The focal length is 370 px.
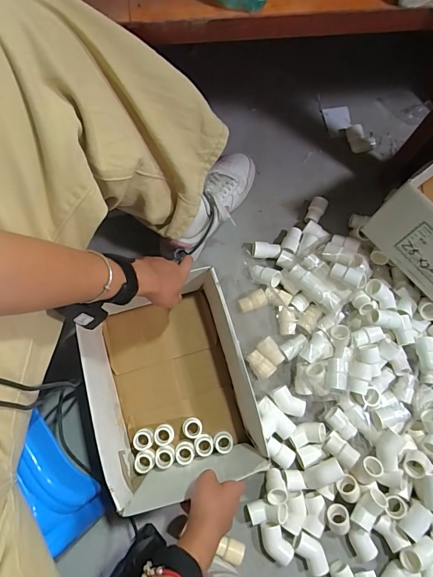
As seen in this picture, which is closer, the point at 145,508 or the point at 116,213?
the point at 145,508

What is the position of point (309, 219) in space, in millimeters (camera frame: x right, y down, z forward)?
(178, -133, 711)

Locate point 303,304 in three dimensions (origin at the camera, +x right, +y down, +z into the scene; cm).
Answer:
(15.8, 3.0, 67.2)

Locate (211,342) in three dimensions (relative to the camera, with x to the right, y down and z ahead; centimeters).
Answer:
(-0.8, 9.8, 66.7)

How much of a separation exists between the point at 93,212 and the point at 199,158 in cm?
21.3

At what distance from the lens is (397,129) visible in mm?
800

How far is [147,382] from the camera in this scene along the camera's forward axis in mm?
644

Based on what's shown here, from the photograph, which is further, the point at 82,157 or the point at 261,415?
the point at 261,415

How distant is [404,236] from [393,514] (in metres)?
0.435

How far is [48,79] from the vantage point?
30.4cm

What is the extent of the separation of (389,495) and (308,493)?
0.126 meters

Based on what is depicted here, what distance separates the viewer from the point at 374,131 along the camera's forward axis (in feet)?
2.594

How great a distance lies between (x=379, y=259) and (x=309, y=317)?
0.543 feet

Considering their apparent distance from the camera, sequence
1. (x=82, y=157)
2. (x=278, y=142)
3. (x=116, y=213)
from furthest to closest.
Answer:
1. (x=278, y=142)
2. (x=116, y=213)
3. (x=82, y=157)

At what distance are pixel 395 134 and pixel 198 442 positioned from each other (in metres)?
0.737

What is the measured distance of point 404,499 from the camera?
0.579 metres

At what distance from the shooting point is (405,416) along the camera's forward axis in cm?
60.0

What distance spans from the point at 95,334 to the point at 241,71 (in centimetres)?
65.9

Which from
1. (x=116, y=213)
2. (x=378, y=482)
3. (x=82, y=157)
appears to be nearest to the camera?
(x=82, y=157)

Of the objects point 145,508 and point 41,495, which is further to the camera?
point 145,508

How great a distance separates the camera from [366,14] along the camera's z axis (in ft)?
1.378

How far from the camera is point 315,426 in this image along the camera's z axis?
0.616 m

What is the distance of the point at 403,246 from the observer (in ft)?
1.958
